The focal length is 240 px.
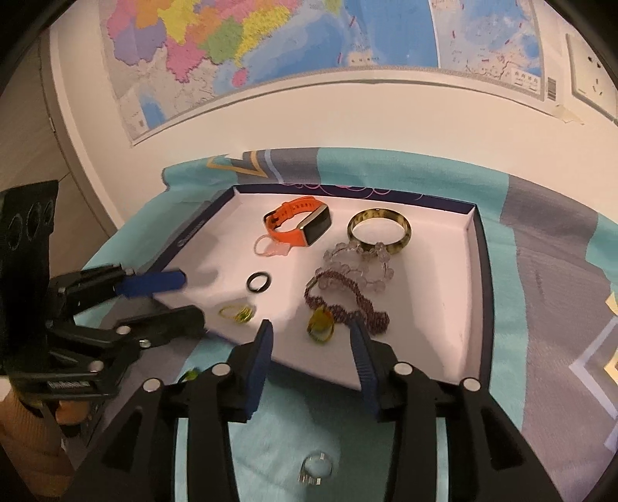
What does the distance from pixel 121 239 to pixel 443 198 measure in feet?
1.719

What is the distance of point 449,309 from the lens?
153mm

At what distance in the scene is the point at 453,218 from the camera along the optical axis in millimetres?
202

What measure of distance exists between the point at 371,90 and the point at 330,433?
33.2cm

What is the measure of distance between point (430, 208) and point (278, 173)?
0.239 metres

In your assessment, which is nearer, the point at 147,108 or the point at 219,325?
the point at 219,325

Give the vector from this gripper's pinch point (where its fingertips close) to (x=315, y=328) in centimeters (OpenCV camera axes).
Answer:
(0.2, 0.6, 3.1)

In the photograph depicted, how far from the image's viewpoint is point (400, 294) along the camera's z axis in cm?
17.2

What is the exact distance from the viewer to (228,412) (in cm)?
6.3

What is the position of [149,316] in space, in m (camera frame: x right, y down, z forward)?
(-0.090, 0.027, 0.107)

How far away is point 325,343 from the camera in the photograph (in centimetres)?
15.7

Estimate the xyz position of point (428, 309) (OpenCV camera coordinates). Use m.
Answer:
(0.087, 0.032, 0.158)

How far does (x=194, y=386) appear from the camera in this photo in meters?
0.065

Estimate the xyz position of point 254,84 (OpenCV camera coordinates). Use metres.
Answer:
(-0.083, -0.270, 0.267)

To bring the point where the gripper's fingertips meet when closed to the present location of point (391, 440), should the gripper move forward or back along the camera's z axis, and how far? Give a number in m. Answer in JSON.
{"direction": "back", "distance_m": 0.024}

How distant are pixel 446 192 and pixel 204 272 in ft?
0.966

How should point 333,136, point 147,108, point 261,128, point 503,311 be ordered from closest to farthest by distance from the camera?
point 503,311
point 333,136
point 261,128
point 147,108

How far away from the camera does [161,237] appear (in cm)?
30.8

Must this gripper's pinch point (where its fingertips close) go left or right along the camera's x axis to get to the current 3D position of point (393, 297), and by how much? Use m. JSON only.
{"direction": "right", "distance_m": 0.061}

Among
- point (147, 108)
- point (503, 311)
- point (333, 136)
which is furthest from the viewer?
point (147, 108)

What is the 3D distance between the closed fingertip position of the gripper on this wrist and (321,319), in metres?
0.032

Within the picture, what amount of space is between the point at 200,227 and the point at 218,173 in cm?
19.6

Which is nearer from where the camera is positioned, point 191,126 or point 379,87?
point 379,87

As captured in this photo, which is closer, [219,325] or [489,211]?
[219,325]

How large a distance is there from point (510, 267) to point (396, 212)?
0.127 meters

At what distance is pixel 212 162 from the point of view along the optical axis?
1.293 feet

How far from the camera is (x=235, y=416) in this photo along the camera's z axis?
6.4 cm
